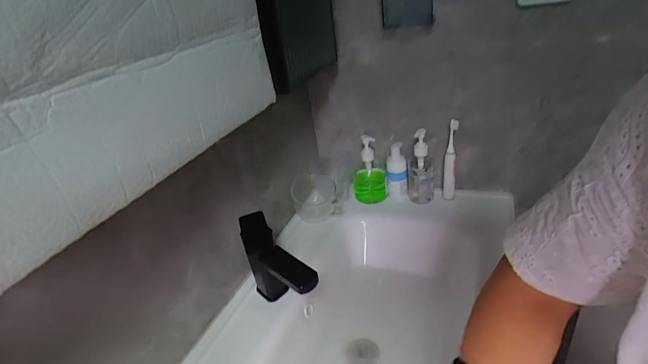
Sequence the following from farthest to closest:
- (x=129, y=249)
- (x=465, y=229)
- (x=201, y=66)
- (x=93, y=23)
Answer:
(x=465, y=229) > (x=129, y=249) > (x=201, y=66) > (x=93, y=23)

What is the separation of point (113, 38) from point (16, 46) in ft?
0.24

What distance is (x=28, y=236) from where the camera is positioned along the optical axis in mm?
256

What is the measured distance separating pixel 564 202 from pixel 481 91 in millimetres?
527

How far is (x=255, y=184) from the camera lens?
100.3cm

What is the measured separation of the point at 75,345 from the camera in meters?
0.40

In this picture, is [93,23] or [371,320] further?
[371,320]

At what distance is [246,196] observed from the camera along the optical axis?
73.7cm

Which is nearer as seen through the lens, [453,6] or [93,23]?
[93,23]

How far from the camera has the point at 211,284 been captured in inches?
24.20

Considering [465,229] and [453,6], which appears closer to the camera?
[453,6]

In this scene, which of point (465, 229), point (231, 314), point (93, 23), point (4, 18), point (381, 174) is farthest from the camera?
point (381, 174)

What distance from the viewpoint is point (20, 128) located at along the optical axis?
0.819 feet

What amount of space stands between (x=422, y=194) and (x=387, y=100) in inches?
9.88

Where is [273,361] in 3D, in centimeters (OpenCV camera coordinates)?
(-8.6, 30.7, 61.8)

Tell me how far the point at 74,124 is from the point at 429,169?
0.70 metres

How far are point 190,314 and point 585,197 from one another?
54.1 cm

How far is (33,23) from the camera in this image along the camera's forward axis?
0.24m

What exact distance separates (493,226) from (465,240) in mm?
68

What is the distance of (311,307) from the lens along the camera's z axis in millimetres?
672

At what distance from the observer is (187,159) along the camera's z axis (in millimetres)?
388

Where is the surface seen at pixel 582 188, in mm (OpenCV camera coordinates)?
(187, 5, 263)

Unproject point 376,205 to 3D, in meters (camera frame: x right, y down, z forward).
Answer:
(0.127, 0.058, 0.879)
